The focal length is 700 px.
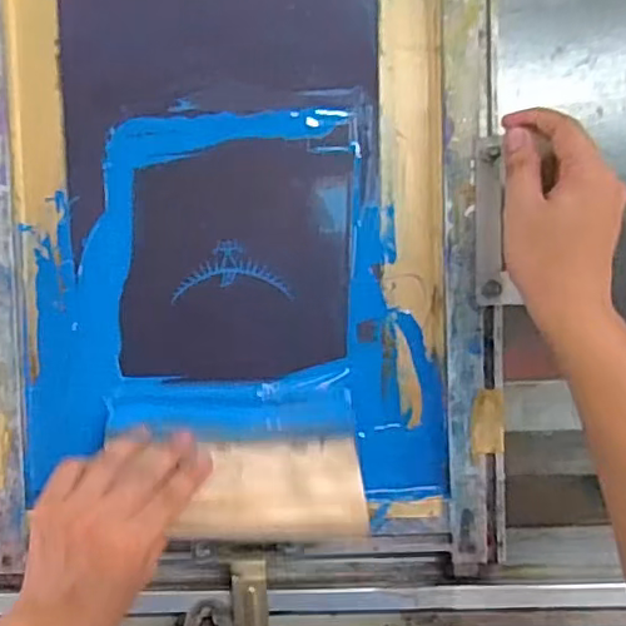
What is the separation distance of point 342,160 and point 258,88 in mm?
85

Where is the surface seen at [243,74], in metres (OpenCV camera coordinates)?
(-0.055, -0.181, 0.541)

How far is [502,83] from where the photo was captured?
55.4 cm

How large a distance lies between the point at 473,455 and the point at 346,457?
101 mm

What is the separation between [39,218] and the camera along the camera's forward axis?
0.521 meters

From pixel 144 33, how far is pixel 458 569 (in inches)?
18.37

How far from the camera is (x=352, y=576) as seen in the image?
536mm

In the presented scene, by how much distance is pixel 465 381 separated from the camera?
52.9 cm

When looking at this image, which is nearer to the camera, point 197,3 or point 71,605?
point 71,605

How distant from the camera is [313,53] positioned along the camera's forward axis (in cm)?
54.4

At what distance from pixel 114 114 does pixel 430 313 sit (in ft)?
0.930

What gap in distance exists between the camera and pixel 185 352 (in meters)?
0.538

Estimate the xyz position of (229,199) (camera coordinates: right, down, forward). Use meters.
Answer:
(-0.065, -0.086, 0.537)

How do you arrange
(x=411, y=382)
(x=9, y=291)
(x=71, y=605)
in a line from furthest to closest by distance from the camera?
(x=411, y=382), (x=9, y=291), (x=71, y=605)

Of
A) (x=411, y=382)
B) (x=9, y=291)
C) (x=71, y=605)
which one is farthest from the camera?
(x=411, y=382)

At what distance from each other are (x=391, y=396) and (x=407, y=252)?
11.0cm

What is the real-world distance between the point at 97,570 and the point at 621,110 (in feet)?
1.595

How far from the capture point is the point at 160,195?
20.78 inches

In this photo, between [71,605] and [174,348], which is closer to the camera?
[71,605]

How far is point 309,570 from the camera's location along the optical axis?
537 millimetres

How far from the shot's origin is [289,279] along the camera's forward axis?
54.4 cm

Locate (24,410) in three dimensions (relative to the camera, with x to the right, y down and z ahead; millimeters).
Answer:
(-222, 74, 508)
